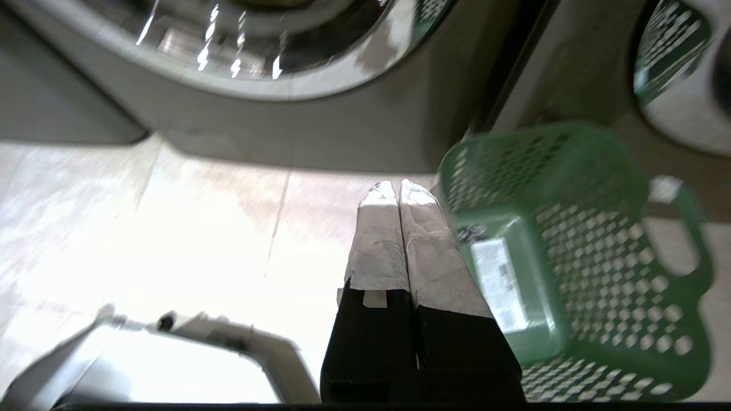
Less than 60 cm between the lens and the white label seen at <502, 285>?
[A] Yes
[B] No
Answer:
B
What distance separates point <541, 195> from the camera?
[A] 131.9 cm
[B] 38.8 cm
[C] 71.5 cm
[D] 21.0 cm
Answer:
C
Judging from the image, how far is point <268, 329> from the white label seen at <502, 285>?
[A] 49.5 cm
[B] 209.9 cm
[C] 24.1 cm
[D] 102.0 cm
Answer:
A
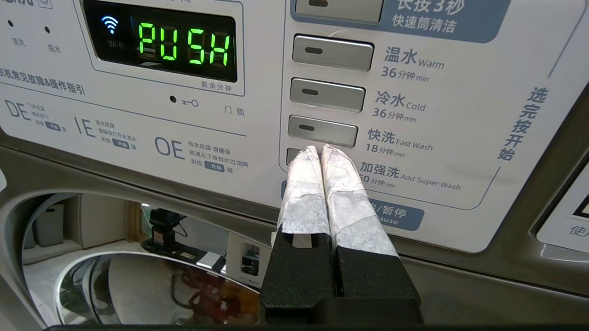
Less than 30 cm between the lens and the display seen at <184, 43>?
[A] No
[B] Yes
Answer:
B
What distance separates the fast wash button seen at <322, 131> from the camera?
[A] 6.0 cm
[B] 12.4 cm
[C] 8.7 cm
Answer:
B
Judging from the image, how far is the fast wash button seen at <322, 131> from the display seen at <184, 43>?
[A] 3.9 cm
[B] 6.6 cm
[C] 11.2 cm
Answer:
B
